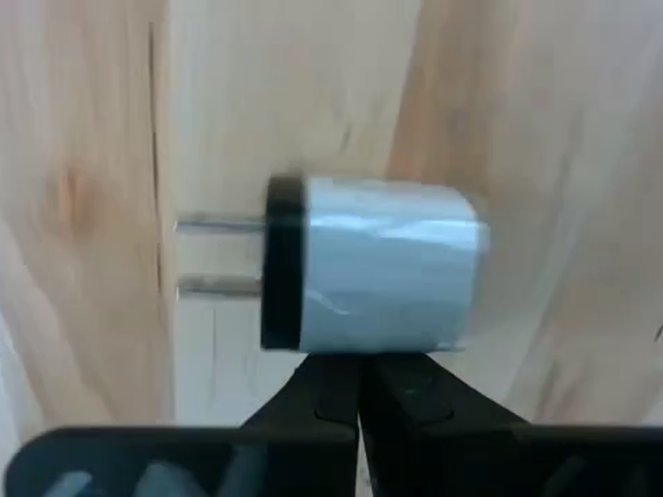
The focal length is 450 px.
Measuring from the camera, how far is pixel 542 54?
0.082 m

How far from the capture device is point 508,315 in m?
0.109

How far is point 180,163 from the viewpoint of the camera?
0.282ft

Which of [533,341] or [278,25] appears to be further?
[533,341]

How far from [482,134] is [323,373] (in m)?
0.054

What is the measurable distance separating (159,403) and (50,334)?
0.104 feet

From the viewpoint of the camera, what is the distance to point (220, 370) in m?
0.110

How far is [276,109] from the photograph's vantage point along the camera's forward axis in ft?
0.271

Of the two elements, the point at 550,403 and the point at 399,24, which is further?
the point at 550,403

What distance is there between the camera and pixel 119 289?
0.098m

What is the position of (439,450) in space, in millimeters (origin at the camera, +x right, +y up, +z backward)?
(13, -24, -53)

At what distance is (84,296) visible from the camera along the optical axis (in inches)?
3.85

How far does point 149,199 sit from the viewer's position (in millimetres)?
89

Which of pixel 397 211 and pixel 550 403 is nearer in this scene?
pixel 397 211

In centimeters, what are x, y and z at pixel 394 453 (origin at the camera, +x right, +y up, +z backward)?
(1.0, -3.3, -7.1)

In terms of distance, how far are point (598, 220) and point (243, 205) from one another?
0.076 metres

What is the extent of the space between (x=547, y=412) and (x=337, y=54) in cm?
10.9

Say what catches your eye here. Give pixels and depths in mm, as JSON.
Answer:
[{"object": "white plug adapter", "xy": [373, 282], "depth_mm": 76}]
